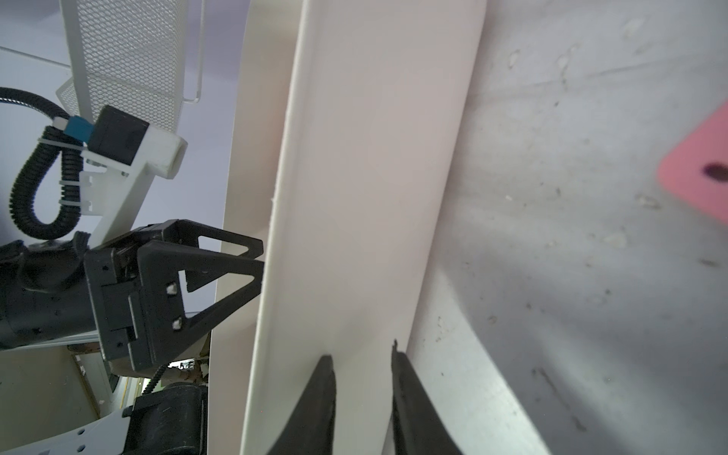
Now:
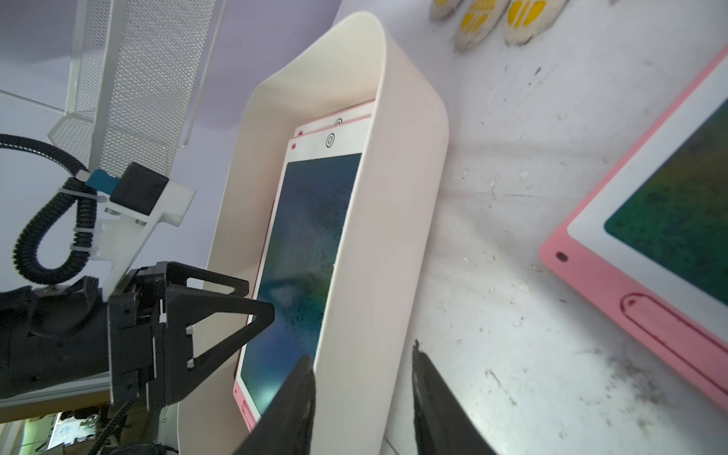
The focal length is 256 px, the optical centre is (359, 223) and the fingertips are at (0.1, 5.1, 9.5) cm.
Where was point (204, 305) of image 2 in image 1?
[184, 262]
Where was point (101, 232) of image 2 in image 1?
[89, 186]
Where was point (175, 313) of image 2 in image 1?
[149, 270]
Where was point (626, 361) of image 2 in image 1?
out of view
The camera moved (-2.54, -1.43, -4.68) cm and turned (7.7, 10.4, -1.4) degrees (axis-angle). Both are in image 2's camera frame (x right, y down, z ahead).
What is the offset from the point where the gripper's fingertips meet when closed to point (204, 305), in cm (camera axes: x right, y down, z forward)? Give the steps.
Same point in image 1: (184, 262)
Lens distortion: small
Without the rotation = (184, 262) rotated by (-7.7, -10.4, 1.4) degrees = (96, 302)
Shift in x = 96 − 204 = -108 px
Pixels from centre = 96 − 359 = -263 px
Depth = (focal length × move right − pixels from centre × move ahead) / shift = (256 × (-2.54) − (-263) × (-4.68)) / (-108) = (-650.24 − 1230.84) / (-108) = -1881.08 / (-108) = 17.4 cm
Right of the camera ≈ -10.6 cm
Down from the camera ≈ 5.2 cm
Offset = (right, down, depth) − fingertips = (-10.6, 5.2, 17.4) − (0.1, 5.1, 9.5) = (-10.7, 0.1, 7.9) cm
Between the fingers? no
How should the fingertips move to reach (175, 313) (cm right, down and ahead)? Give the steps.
Same point in image 1: (149, 270)
Lens distortion: small
Without the rotation = (149, 270) rotated by (-7.7, -10.4, 1.4) degrees = (43, 313)
Shift in x = 43 − 175 = -132 px
Pixels from centre = 43 − 359 = -316 px
Depth = (focal length × move right − pixels from centre × move ahead) / shift = (256 × (-2.54) − (-316) × (-4.68)) / (-132) = (-650.24 − 1478.88) / (-132) = -2129.12 / (-132) = 16.1 cm
Right of the camera ≈ -11.6 cm
Down from the camera ≈ 5.3 cm
Offset = (right, down, depth) − fingertips = (-11.6, 5.3, 16.1) − (0.1, 5.1, 9.5) = (-11.7, 0.2, 6.6) cm
Between the fingers? no
